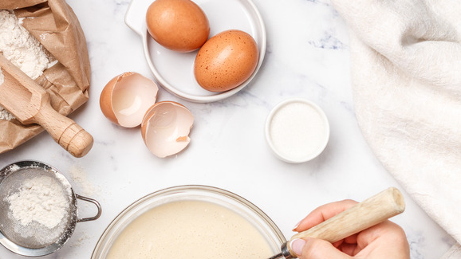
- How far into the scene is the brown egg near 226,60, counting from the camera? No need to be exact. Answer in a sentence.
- Judging by eye, the brown egg near 226,60 is 59 cm from the camera.
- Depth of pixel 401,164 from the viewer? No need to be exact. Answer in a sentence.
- Along the camera's viewing axis, pixel 401,164 is 62 cm out.
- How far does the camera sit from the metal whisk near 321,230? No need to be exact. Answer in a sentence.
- In camera coordinates, the metal whisk near 321,230 has a depth of 50 cm.
